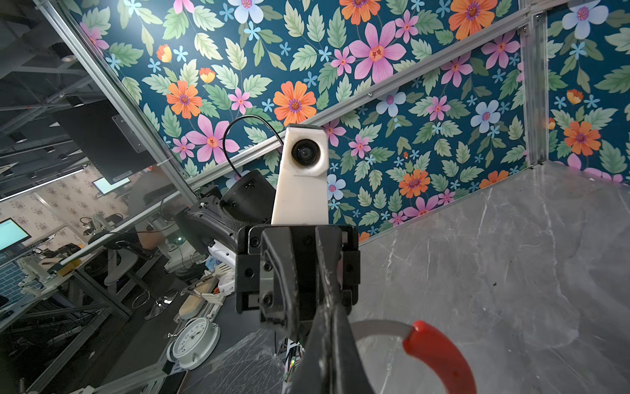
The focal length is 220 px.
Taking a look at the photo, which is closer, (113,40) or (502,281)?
(502,281)

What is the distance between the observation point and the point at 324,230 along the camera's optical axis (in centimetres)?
16.0

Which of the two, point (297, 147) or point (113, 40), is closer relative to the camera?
point (297, 147)

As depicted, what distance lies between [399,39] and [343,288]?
0.612 m

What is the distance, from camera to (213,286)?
81.7 centimetres

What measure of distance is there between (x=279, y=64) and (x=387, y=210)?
0.535 metres

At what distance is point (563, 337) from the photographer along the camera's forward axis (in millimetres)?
343

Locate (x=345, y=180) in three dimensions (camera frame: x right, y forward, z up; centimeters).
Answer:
(5.0, 72.0, 3.0)

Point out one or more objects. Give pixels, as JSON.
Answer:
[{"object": "red segment", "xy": [440, 355]}]

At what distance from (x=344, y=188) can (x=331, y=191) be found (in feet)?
0.138

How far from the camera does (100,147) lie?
25.07 inches

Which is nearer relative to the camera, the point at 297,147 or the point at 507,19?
the point at 297,147

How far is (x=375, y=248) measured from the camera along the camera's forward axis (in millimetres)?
675

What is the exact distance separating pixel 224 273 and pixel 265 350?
0.386m

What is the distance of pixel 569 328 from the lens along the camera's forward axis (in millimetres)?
348

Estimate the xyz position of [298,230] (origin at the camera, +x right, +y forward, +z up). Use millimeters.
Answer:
(-24, 166, -28)

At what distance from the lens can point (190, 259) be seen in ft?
3.823

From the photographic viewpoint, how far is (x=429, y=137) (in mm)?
683
